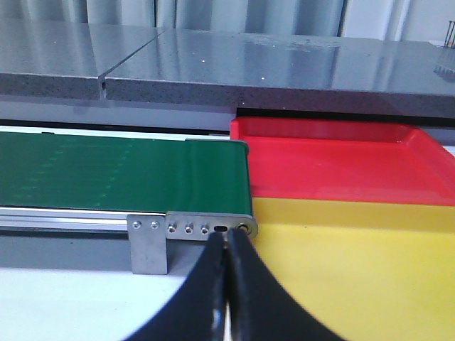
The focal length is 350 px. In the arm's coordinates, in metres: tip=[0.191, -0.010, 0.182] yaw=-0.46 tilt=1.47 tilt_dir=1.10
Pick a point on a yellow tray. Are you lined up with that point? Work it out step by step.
Yellow tray: at (355, 263)
Spot straight below the gripper: below the image
Error right in the image ~ 0.129 m
Error up in the image ~ 0.182 m
Image right, in the arm's axes = (cos(yaw), sin(yaw)) = (cos(-0.46), sin(-0.46)) = (0.896, -0.444)
Image up, in the arm's axes = (-sin(yaw), cos(yaw)) = (0.444, 0.896)
Move = error right * image right + error up * image up = 0.129 * (0.896, -0.444) + 0.182 * (0.444, 0.896) = (0.196, 0.106) m
New position = tip + move = (0.191, -0.010) + (0.196, 0.106) = (0.387, 0.096) m
Length of the move = sqrt(0.196**2 + 0.106**2) = 0.223 m
Lined up (within 0.02 m)? 0.223 >= 0.02, so no
